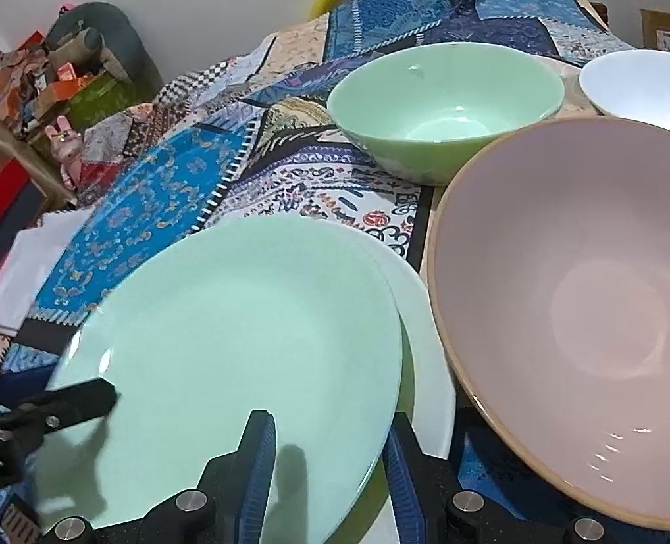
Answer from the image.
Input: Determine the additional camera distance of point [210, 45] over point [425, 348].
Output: 1344 mm.
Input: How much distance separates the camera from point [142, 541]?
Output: 56 mm.
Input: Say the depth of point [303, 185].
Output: 251 mm.
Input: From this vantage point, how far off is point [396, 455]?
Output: 92 mm.
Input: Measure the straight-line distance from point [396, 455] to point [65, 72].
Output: 1888 mm.
